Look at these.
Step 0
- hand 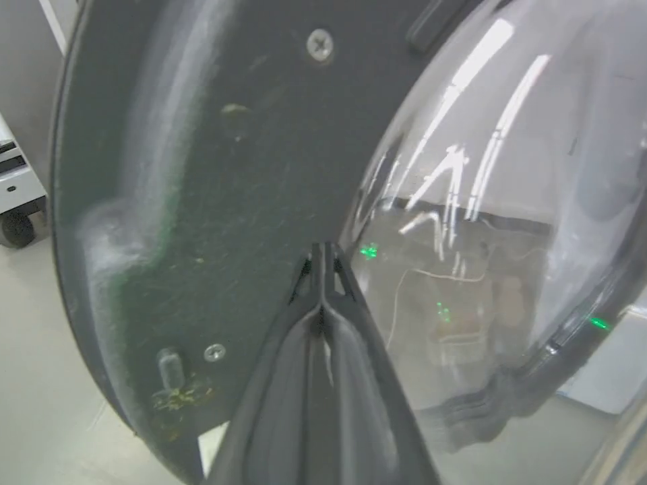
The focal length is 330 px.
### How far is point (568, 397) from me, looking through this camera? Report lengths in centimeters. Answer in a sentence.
Point (568, 397) lies at roughly 55.5 cm from the camera.

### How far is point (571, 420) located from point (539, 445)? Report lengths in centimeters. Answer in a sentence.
A straight line from point (571, 420) to point (539, 445) would be 7.4 cm long.

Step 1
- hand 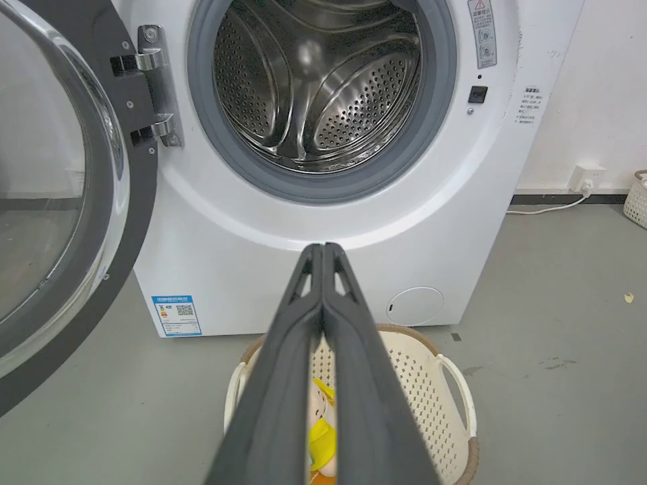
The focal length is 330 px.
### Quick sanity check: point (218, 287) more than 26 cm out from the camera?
yes

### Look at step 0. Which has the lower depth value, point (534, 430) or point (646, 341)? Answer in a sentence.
Point (534, 430) and point (646, 341) differ in depth, and the closer of them is point (646, 341).

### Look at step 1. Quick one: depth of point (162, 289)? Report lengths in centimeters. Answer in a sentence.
The camera sees point (162, 289) at a depth of 56.0 cm.

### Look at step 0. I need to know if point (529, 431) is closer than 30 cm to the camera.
no

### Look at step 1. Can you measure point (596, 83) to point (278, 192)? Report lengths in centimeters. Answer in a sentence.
Taking depth into account, point (596, 83) and point (278, 192) are 106.8 cm apart.

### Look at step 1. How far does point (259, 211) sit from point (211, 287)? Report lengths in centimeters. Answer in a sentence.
Taking depth into account, point (211, 287) and point (259, 211) are 16.6 cm apart.

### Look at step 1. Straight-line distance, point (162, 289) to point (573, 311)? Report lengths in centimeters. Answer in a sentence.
The distance separating point (162, 289) and point (573, 311) is roughly 89.7 cm.

